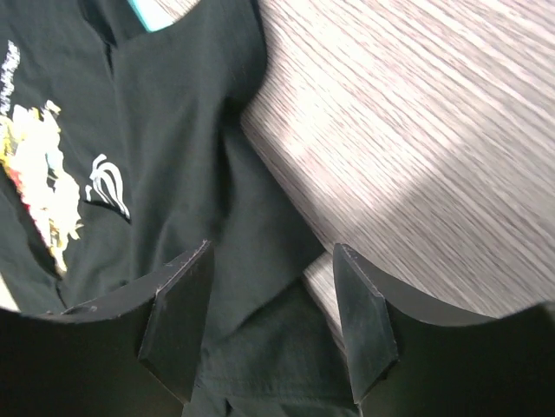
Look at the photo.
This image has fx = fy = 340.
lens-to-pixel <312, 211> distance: 17.5 centimeters
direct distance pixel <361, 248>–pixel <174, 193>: 12.2 centimeters
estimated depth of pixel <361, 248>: 16.3 centimeters
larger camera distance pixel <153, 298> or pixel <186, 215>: pixel <186, 215>
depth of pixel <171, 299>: 8.9 centimeters
